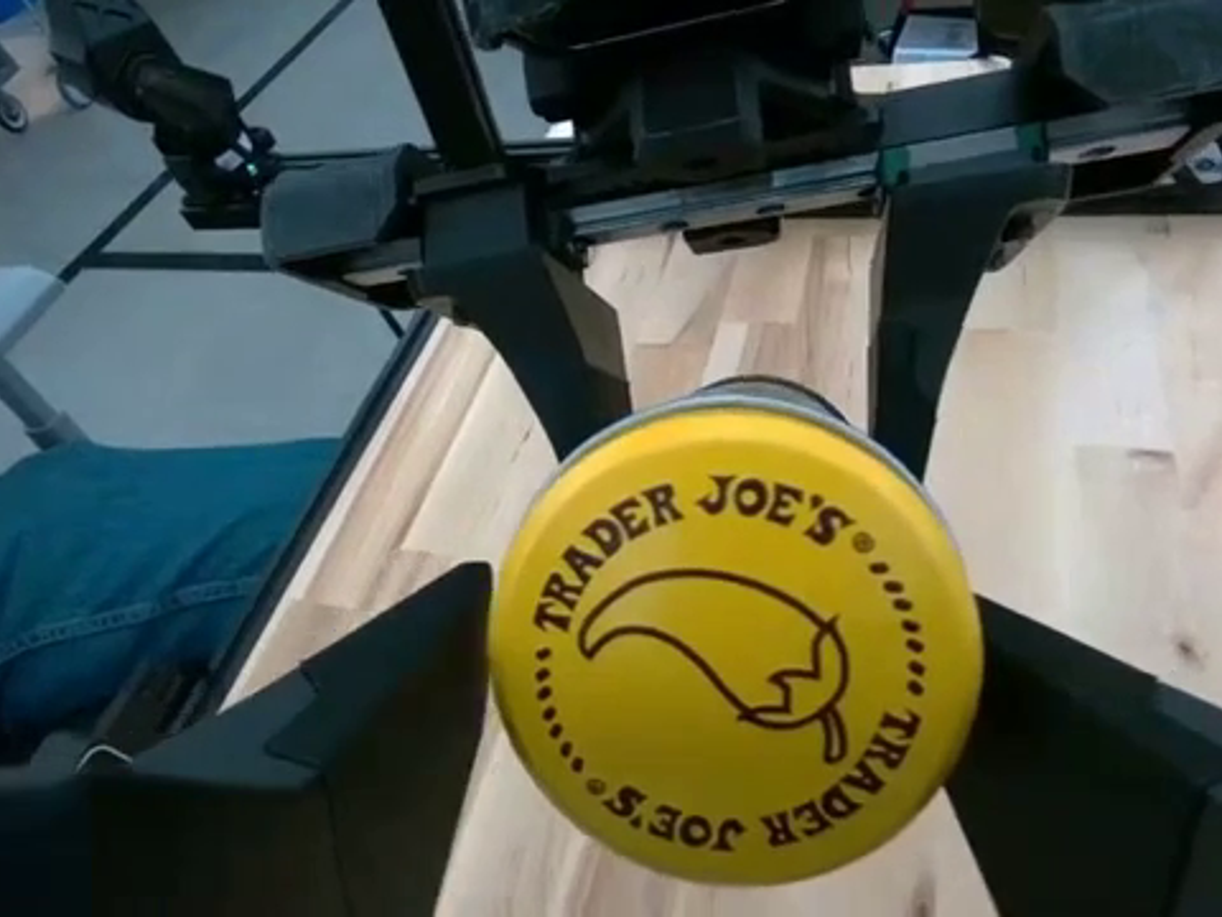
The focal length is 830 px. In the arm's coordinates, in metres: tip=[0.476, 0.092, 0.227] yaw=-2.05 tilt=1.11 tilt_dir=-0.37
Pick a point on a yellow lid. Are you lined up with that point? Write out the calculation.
Yellow lid: pixel (737, 666)
Where the gripper would land if it went straight down: (704, 606)
Gap right in the image ≈ 0.005 m
Gap up in the image ≈ -0.021 m
Image right, in the arm's axes = (cos(yaw), sin(yaw)) = (cos(-2.05), sin(-2.05)) = (-0.461, -0.887)
Image up, in the arm's axes = (-sin(yaw), cos(yaw)) = (0.887, -0.461)
Move = gap right * image right + gap up * image up = 0.005 * (-0.461, -0.887) + (-0.021) * (0.887, -0.461) = (-0.021, 0.005) m
Goal = tip + move = (0.476, 0.092) + (-0.021, 0.005) = (0.455, 0.097) m
Distance to move = sqrt((-0.021)^2 + 0.005^2) = 0.022 m
Lined up (within 0.02 m)? 0.022 >= 0.02, so no
